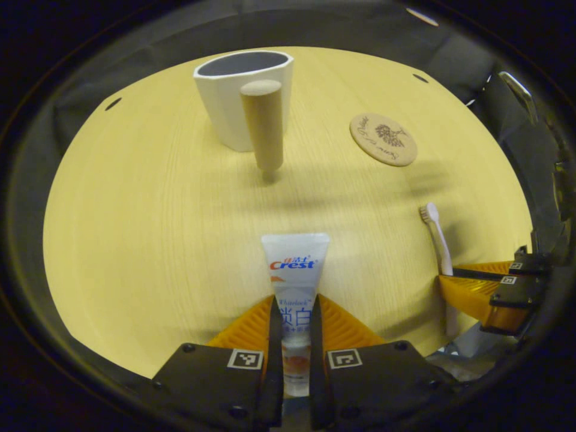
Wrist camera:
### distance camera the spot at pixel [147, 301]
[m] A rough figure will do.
It's 0.14 m away.

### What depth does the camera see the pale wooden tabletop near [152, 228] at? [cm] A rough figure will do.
Around 16 cm.

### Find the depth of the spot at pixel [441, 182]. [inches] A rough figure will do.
I'd estimate 8 in.

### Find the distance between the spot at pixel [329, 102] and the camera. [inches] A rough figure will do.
Approximately 9 in.

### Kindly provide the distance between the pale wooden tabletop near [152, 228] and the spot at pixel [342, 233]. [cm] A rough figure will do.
Around 19 cm.

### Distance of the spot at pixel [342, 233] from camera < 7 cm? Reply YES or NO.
NO

